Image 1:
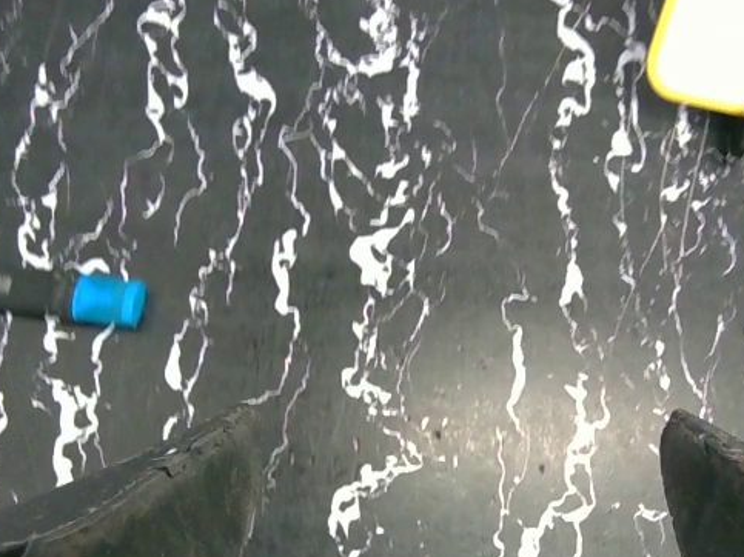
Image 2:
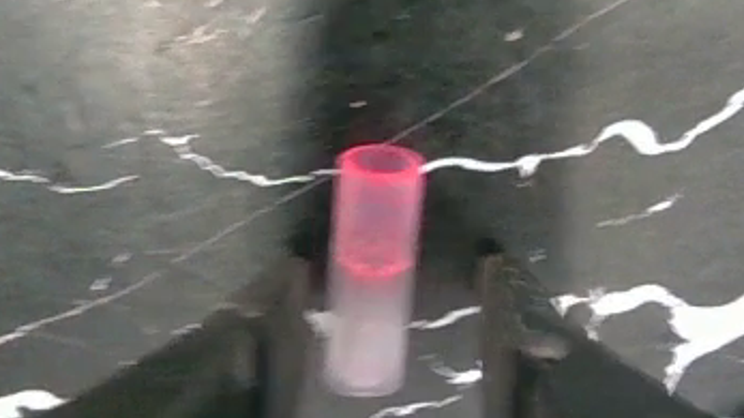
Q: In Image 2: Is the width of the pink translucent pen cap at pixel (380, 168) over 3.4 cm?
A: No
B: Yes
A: A
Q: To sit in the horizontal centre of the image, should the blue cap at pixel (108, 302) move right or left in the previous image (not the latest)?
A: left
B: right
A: B
